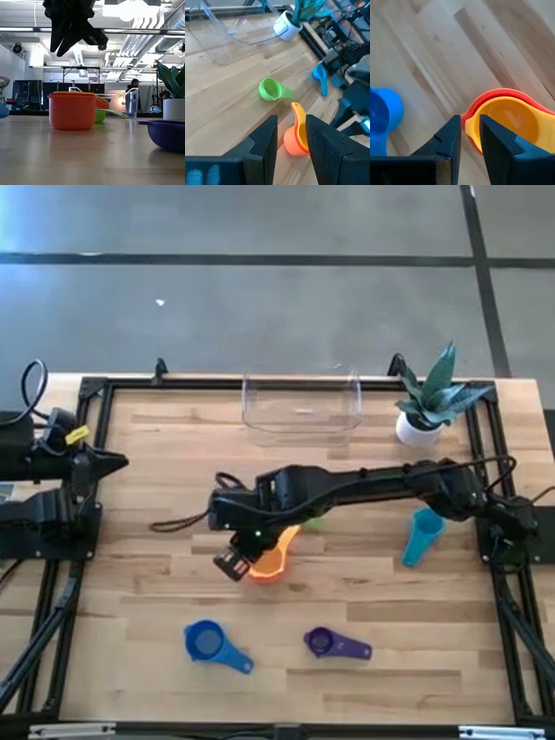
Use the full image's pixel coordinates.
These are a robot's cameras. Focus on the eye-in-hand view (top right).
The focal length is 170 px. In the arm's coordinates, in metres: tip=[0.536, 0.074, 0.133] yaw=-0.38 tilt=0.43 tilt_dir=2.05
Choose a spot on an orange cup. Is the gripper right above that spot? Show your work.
Orange cup: at (479, 105)
Where the gripper would land: (489, 105)
Gap right in the image ≈ -0.010 m
Gap up in the image ≈ -0.001 m
Image right, in the arm's axes = (cos(yaw), sin(yaw)) = (cos(-0.38), sin(-0.38)) = (0.929, -0.371)
Image up, in the arm's axes = (-sin(yaw), cos(yaw)) = (0.371, 0.929)
Move = gap right * image right + gap up * image up = -0.010 * (0.929, -0.371) + (-0.001) * (0.371, 0.929) = (-0.010, 0.003) m
New position = tip + move = (0.536, 0.074) + (-0.010, 0.003) = (0.526, 0.077) m
Length of the move = sqrt((-0.010)^2 + 0.003^2) = 0.010 m
Lined up (within 0.02 m)? 0.010 < 0.02, so yes
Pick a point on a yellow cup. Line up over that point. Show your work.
Yellow cup: at (535, 123)
Where the gripper would land: (489, 105)
Gap right in the image ≈ 0.046 m
Gap up in the image ≈ -0.018 m
Image right, in the arm's axes = (cos(yaw), sin(yaw)) = (cos(-0.38), sin(-0.38)) = (0.929, -0.371)
Image up, in the arm's axes = (-sin(yaw), cos(yaw)) = (0.371, 0.929)
Move = gap right * image right + gap up * image up = 0.046 * (0.929, -0.371) + (-0.018) * (0.371, 0.929) = (0.036, -0.034) m
New position = tip + move = (0.536, 0.074) + (0.036, -0.034) = (0.572, 0.040) m
Length of the move = sqrt(0.036^2 + (-0.034)^2) = 0.050 m
Lined up already (within 0.02 m)? 0.050 >= 0.02, so no
